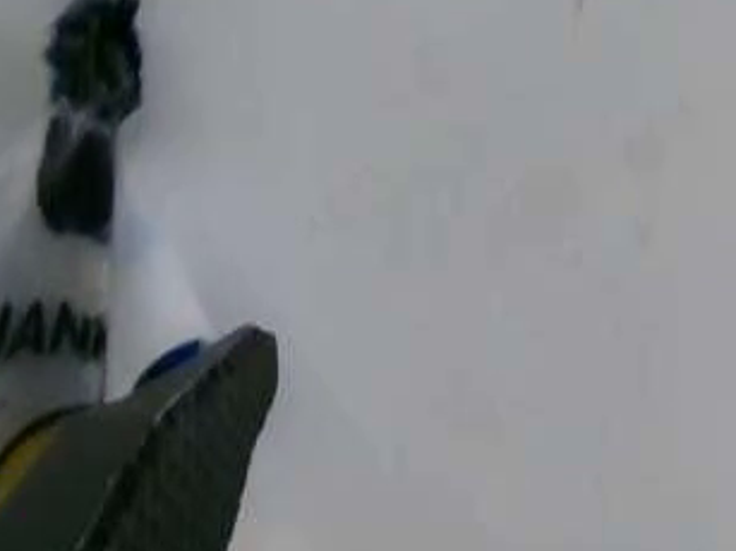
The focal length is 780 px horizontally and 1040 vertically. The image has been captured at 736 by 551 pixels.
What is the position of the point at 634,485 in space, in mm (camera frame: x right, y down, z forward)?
(165, 97, 460)

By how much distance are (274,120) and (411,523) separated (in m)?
0.198

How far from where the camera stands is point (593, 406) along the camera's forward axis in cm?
46.0

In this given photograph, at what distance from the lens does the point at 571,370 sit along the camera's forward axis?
0.460m

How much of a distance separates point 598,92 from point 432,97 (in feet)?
0.320

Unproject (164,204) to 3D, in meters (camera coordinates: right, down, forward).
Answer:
(-0.114, -0.030, 0.483)

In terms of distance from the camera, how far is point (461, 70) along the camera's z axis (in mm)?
458

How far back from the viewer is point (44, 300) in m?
0.468

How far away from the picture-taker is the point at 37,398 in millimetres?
473

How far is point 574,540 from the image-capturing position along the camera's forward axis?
18.37 inches

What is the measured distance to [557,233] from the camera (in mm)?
456

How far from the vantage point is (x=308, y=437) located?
1.580 feet

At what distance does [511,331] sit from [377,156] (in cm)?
11.1

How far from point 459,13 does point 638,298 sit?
165 mm

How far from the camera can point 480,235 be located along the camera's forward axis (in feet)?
1.516

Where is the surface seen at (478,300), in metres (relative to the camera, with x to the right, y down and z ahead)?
(0.067, 0.011, 0.465)

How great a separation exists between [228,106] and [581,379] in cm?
24.0

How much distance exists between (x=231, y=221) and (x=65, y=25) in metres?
0.114
